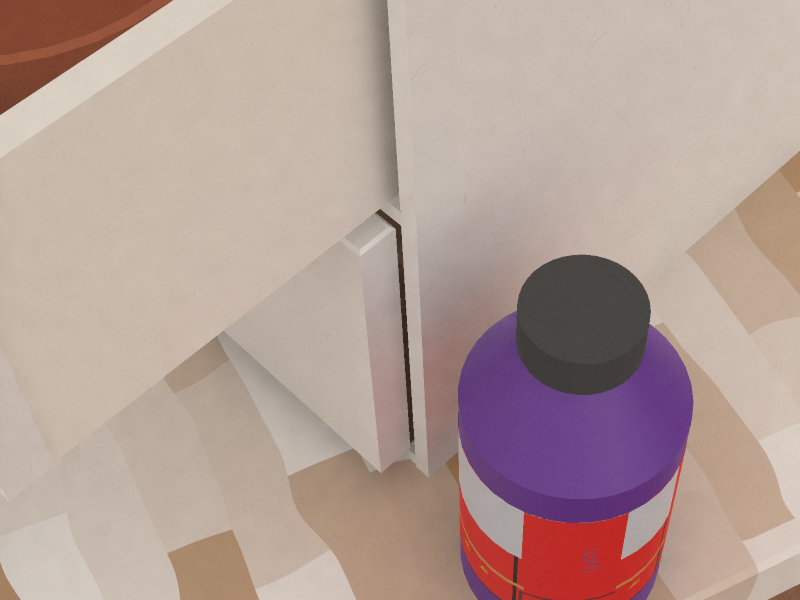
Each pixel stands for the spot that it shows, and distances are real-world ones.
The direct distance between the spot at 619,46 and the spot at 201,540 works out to one hundred eighty-eight millimetres.
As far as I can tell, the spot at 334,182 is three hundred fifty millimetres from the camera.
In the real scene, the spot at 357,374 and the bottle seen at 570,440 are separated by eighty-two millimetres, point to point.
